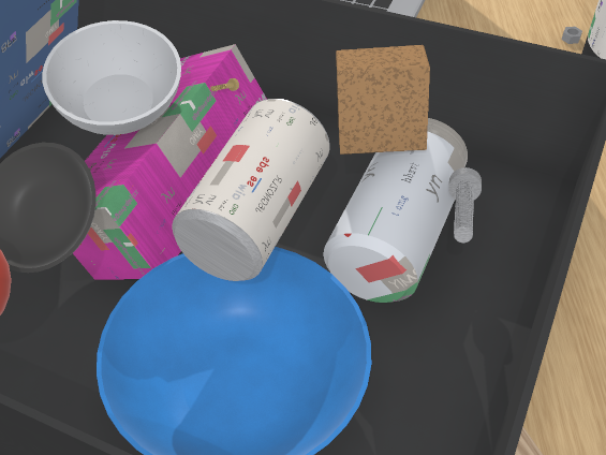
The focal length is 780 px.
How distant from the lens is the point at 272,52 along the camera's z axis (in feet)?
2.250

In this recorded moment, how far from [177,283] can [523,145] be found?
305 millimetres

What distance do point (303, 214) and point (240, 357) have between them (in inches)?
5.67

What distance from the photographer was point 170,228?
0.557 metres

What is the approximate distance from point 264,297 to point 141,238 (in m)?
0.097

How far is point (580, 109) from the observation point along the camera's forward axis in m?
0.605

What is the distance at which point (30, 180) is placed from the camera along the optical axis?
536 millimetres

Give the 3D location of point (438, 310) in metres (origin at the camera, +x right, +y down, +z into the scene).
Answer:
(0.097, 0.060, 0.573)

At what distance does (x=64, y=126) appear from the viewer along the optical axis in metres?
0.707

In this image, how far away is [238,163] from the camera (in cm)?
51.1

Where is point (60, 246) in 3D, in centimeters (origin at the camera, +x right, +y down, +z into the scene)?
(-16.3, 1.3, 51.9)

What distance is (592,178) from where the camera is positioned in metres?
0.496

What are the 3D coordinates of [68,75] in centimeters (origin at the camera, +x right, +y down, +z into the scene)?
(-18.0, -11.7, 59.3)

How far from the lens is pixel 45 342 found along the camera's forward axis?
0.555 metres

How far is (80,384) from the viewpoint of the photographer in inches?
20.96
